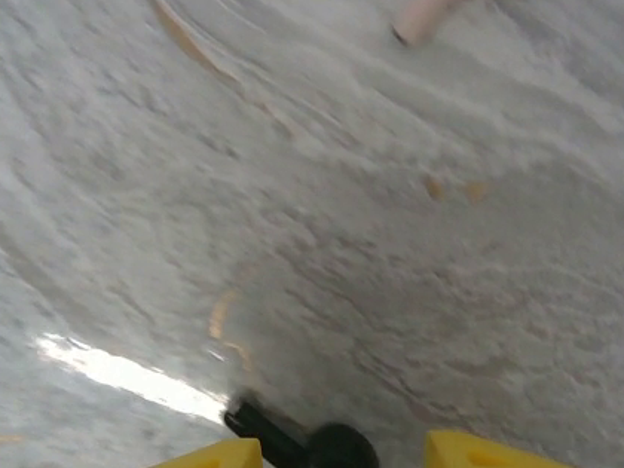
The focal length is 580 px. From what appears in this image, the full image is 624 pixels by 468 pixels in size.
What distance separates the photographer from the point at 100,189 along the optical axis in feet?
0.388

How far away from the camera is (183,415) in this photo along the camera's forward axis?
0.392ft

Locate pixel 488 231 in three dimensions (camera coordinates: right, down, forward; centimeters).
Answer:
(3.4, -0.1, 11.0)

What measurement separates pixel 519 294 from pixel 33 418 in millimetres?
103

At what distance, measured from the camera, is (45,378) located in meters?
0.122

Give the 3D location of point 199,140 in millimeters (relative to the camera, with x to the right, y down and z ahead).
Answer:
(-22, -18, 116)

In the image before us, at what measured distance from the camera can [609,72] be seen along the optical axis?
10.6 cm

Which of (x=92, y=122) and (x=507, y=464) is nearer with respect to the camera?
(x=507, y=464)

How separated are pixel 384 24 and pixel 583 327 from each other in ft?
0.229

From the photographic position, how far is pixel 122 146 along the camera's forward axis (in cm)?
11.7

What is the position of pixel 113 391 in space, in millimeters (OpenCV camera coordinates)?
(-41, 33, 121)

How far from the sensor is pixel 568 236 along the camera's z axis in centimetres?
10.9

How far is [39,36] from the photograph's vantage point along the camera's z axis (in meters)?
0.118

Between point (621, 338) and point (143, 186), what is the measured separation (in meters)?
0.098

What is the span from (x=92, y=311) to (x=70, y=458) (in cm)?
3.2

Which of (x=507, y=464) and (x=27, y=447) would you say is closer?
(x=507, y=464)

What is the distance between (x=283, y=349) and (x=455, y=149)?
0.170ft

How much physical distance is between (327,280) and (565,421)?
0.179 ft

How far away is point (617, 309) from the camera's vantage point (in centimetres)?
10.9

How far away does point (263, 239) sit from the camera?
11.5 cm
